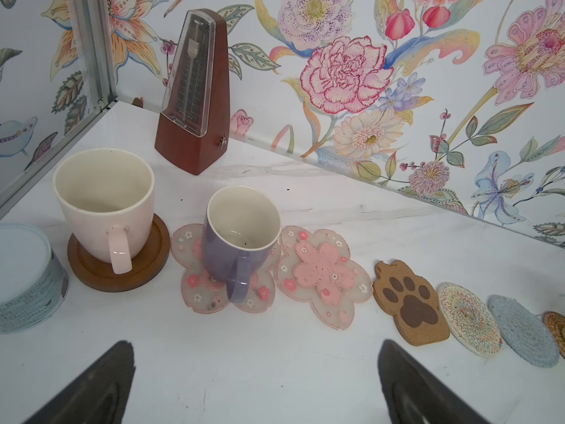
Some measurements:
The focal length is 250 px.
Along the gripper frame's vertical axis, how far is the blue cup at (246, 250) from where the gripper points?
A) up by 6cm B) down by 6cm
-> B)
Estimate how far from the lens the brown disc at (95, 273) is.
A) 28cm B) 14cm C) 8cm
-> A)
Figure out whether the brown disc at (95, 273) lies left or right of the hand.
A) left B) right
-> A)
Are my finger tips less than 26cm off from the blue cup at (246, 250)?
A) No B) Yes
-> B)
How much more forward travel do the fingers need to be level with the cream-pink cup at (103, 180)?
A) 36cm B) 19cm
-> B)
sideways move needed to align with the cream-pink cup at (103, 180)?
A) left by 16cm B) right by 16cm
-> A)
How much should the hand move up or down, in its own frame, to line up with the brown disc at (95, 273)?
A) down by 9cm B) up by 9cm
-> A)
